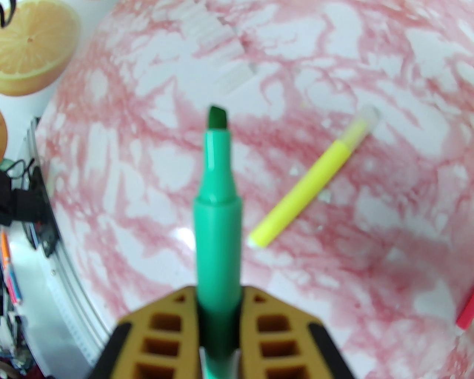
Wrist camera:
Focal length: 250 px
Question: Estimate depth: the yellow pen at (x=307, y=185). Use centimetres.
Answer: 16.0 cm

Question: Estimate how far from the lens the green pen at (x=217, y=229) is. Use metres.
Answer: 0.065 m

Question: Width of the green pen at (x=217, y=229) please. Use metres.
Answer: 0.013 m

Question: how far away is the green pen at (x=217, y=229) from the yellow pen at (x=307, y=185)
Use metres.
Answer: 0.112 m

